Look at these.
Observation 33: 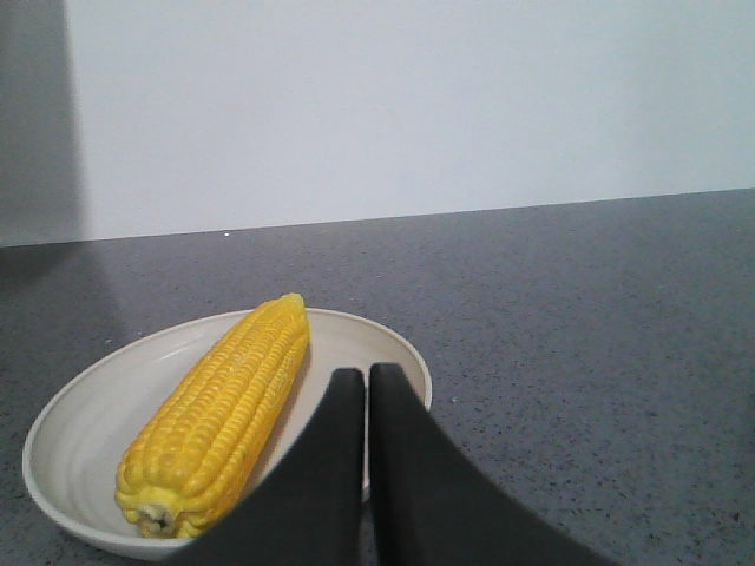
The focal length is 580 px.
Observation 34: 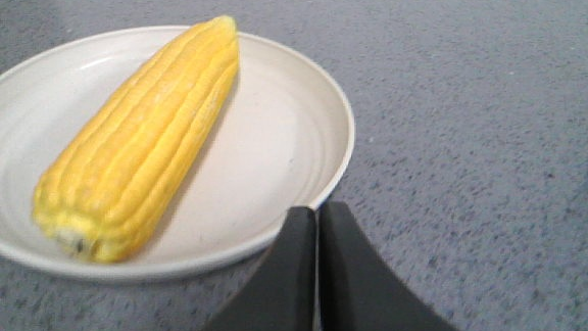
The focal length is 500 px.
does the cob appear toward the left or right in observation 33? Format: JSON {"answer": "left"}
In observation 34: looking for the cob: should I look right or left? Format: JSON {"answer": "left"}
